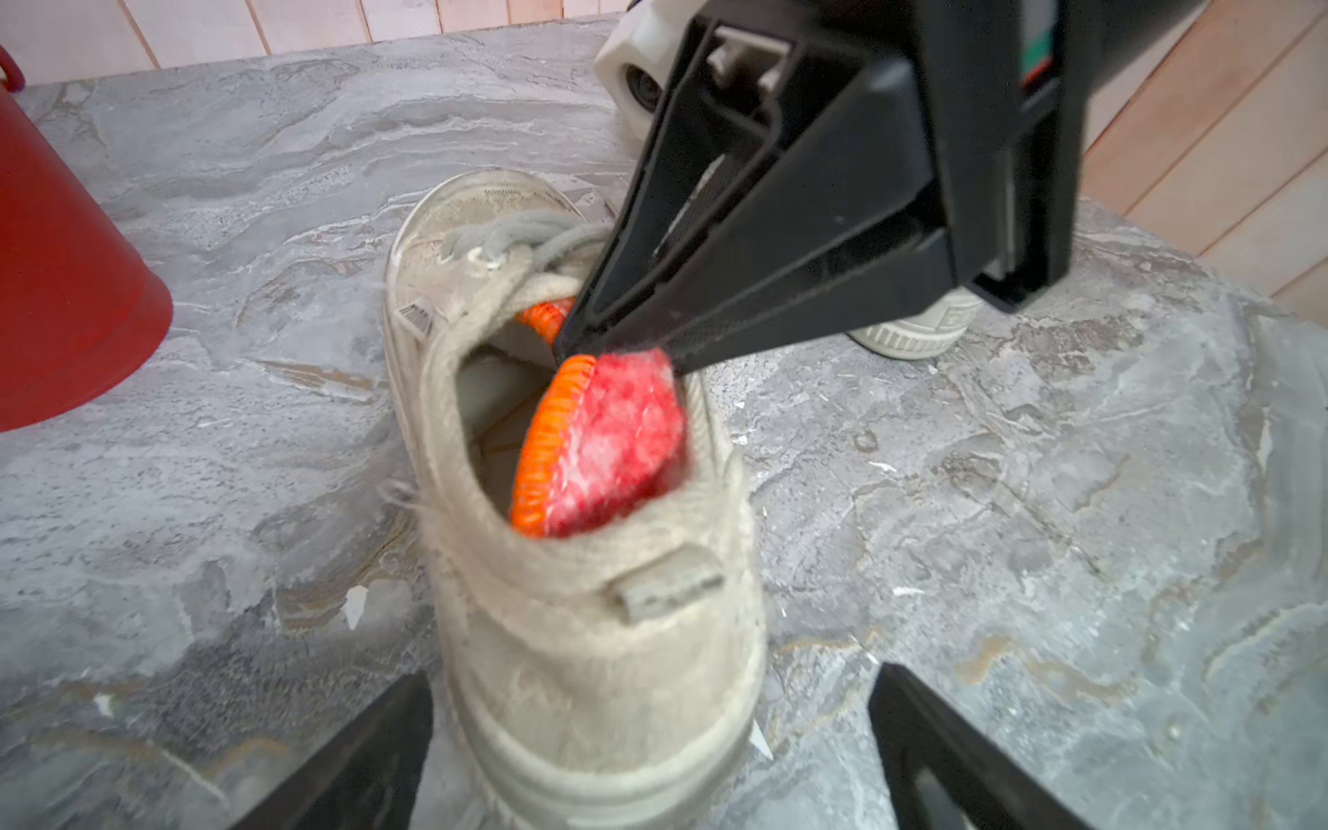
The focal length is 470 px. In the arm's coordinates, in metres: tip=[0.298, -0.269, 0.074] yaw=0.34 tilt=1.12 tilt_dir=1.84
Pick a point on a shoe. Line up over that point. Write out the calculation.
Shoe: at (910, 338)
Going straight down, the gripper lands at: (623, 725)
Offset right in the image: about 0.141 m
Offset up in the image: about 0.160 m
Image right, in the arm's axes = (cos(yaw), sin(yaw)) = (cos(0.34), sin(0.34)) = (0.943, 0.333)
Image up, in the arm's axes = (-sin(yaw), cos(yaw)) = (-0.333, 0.943)
Move = offset right * image right + offset up * image up = 0.141 * (0.943, 0.333) + 0.160 * (-0.333, 0.943) = (0.080, 0.198) m
Target = tip + move = (0.298, -0.269) + (0.080, 0.198) = (0.378, -0.071) m
Distance to move = sqrt(0.080^2 + 0.198^2) = 0.214 m
Already lined up (within 0.02 m)? 0.214 >= 0.02, so no
